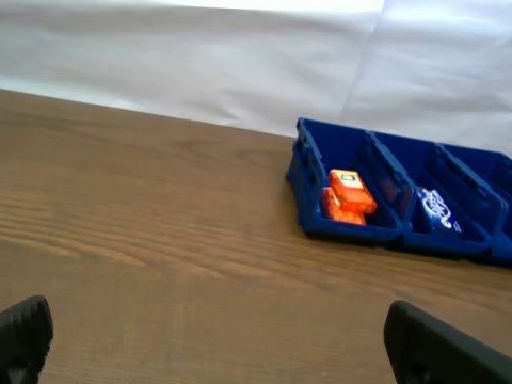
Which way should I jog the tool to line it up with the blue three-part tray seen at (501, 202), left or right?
right
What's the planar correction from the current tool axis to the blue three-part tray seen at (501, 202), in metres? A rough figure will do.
right 0.28 m, down 0.09 m
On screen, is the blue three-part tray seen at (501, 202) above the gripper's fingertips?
yes
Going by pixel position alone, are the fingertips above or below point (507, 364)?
above
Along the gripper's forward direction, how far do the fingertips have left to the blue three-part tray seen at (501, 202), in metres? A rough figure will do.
0.26 m
